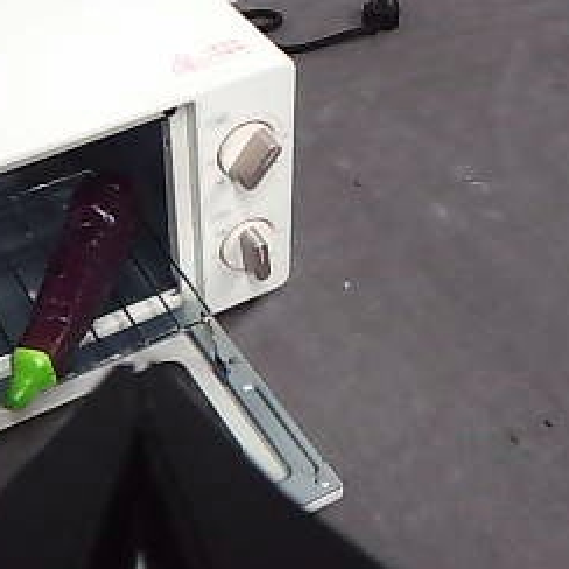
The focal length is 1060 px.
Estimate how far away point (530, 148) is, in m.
0.82
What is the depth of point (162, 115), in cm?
56.2
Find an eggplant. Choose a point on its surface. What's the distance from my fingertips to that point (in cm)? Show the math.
Where the fingertips would meet: at (145, 440), depth ≈ 12.3 cm
Eggplant: at (85, 264), depth ≈ 60.4 cm
Ahead = object depth - fingertip depth = 60.4 - 12.3 = 48.1 cm
Right of the fingertips ≈ -3.1 cm
Down from the fingertips ≈ 1.5 cm
Total distance = √(ahead² + right² + down²) = √(48.1² + (-3.1)² + 1.5²) = 48.2 cm
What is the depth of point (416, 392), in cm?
65.3
